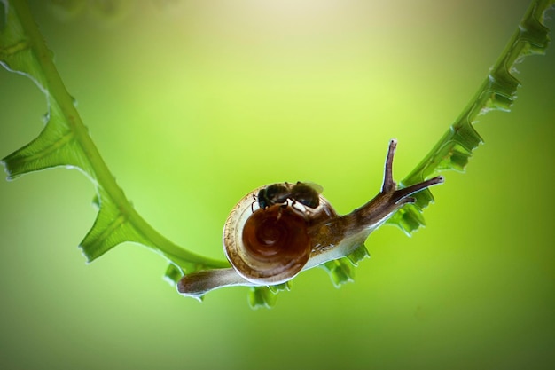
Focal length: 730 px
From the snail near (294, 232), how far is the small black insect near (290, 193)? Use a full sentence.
The 3D distance between the snail near (294, 232) and the small black insect near (290, 193) comes to 4 mm.
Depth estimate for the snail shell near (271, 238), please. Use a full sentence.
Measured from the camera, the snail shell near (271, 238) is 60 mm away.
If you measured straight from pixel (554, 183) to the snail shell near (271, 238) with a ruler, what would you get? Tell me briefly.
Straight-line distance, pixel (554, 183) to the snail shell near (271, 238): 39 mm.
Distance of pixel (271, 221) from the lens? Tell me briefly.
Along the camera's viewing axis, pixel (271, 221) is 60 mm out.
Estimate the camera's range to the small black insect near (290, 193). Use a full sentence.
The small black insect near (290, 193) has a depth from the camera of 63 mm.
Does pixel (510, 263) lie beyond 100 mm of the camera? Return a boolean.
False
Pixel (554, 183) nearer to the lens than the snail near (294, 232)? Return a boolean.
False
